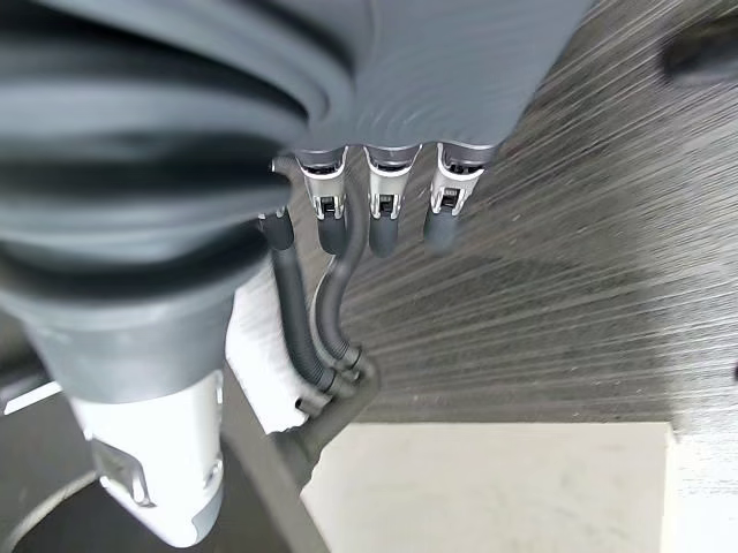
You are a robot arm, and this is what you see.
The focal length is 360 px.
[request] Depth to the surface at <648, 286>, please. (in centimetres)
[reply] Maybe 54.0 centimetres.
[request] The surface at <420, 118> is how far from the camera (centimetres)?
[reply] Around 8.7 centimetres.
[request] Say the depth of the surface at <712, 282>. (in centimetres)
[reply] Maybe 49.2 centimetres.
[request] Which lies at the greater depth: the surface at <725, 288> or the surface at <588, 324>?
[reply] The surface at <588, 324> is deeper.
[request] Estimate the camera's range to the surface at <21, 161>. (in centimetres)
[reply] Roughly 4.4 centimetres.
[request] From the surface at <712, 282>, how far is the surface at <397, 384> (centimetres)?
[reply] It comes to 66.6 centimetres.
[request] Let me know the depth of the surface at <397, 384>. (in centimetres)
[reply] The surface at <397, 384> sits about 98.5 centimetres away.
